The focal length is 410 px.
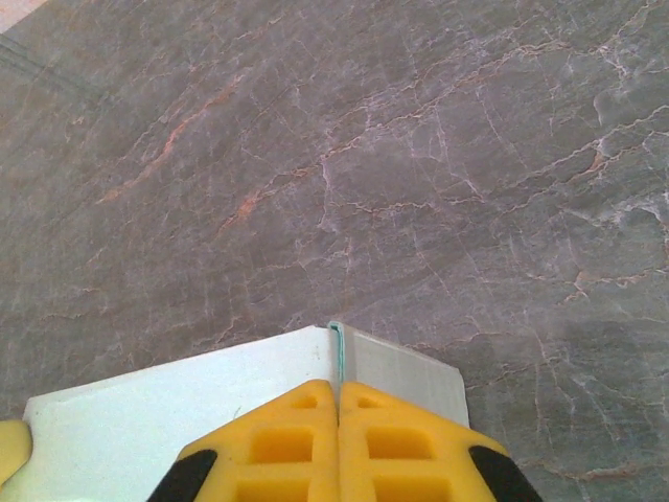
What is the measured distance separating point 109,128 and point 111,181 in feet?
0.20

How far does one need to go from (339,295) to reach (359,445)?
6.01 inches

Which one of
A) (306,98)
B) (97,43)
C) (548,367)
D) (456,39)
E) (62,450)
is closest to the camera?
(62,450)

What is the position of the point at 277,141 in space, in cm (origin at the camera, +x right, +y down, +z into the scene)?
(-4.0, -6.9, 26.6)

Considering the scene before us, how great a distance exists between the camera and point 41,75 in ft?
1.64

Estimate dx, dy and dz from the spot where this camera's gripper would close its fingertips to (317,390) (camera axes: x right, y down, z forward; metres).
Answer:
(-0.005, -0.005, -0.008)

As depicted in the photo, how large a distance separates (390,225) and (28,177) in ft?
1.48

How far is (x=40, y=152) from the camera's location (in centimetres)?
45.3

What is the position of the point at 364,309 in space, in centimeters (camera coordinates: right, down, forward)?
(1.3, 3.1, 20.9)

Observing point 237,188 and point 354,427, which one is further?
point 237,188

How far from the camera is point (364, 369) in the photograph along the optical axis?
0.343ft

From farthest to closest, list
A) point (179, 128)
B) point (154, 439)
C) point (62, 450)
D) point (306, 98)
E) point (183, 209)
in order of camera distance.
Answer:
point (179, 128)
point (183, 209)
point (306, 98)
point (62, 450)
point (154, 439)

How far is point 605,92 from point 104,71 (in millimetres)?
446

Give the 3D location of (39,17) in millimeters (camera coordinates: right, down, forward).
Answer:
(-404, -310, 547)

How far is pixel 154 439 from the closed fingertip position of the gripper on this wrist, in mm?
62

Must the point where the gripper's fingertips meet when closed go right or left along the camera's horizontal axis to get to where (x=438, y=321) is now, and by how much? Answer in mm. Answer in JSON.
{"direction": "right", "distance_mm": 46}

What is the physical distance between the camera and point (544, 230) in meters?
0.17

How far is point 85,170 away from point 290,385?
0.39 meters

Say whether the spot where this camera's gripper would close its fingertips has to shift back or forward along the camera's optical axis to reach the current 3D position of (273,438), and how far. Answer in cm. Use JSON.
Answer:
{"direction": "back", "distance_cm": 2.1}

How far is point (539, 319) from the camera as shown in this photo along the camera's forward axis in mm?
167

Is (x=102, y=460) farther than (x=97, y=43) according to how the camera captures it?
No

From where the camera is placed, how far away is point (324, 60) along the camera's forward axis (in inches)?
10.28

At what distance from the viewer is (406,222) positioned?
0.680 feet

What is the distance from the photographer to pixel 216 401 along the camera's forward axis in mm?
109

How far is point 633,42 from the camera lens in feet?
0.56

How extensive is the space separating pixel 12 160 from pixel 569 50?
58.5cm
